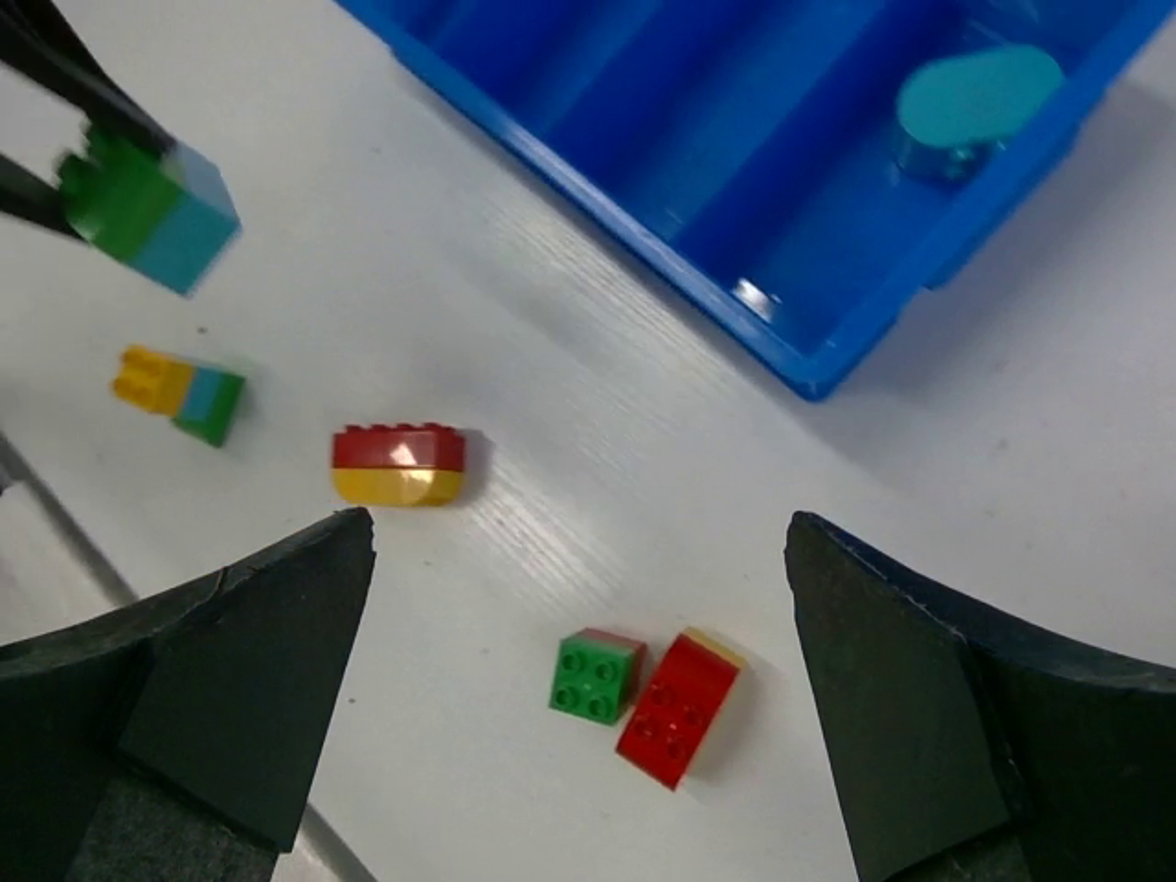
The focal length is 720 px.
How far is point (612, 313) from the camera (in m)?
0.38
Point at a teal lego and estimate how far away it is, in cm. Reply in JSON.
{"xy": [965, 105], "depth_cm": 29.8}
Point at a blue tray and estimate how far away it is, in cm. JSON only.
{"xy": [721, 129], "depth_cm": 36.6}
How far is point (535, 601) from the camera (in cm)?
37.4
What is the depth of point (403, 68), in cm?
43.4
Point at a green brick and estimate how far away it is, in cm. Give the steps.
Pixel: (598, 666)
Edge pixels: (558, 666), (635, 686)
Apparent size = √((635 - 558)² + (686 - 666)²) = 80 px
Physical size ≈ 3.6 cm
Distance from the camera = focal length · physical size / apparent size = 720 · 3.6 / 80 = 32.4 cm
